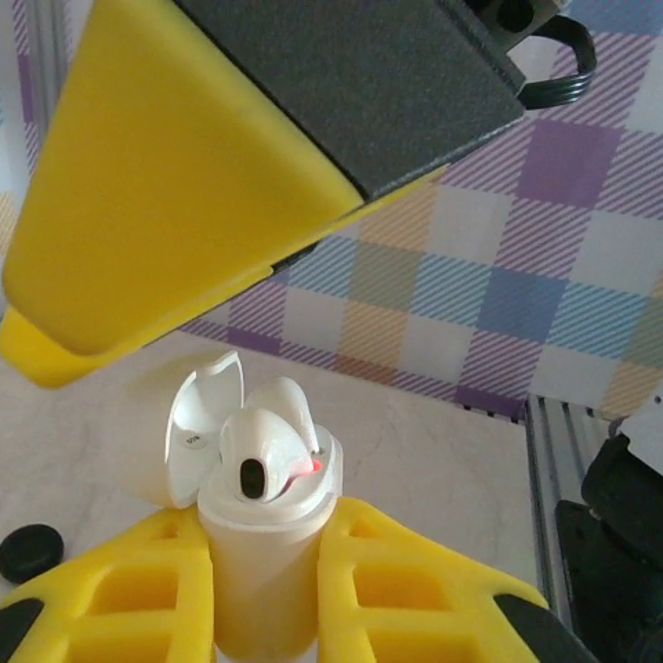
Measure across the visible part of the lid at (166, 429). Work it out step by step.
Real size ≈ 2.4 cm
Opposite edges: (139, 496), (197, 355)
Size in the image = sqrt((197 - 139)^2 + (496 - 355)^2) = 152 px
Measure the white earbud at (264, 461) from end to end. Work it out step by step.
Real size ≈ 1.3 cm
Opposite edges: (232, 416), (284, 488)
Size in the image = sqrt((284 - 232)^2 + (488 - 416)^2) = 89 px
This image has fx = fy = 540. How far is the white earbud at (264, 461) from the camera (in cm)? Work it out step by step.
Depth = focal length * real size / size in the image = 540 * 1.3 / 89 = 7.9 cm
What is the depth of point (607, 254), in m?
0.633
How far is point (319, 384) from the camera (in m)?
0.703
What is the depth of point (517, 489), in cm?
55.8
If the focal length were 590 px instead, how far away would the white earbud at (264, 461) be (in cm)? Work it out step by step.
Depth = focal length * real size / size in the image = 590 * 1.3 / 89 = 8.6 cm
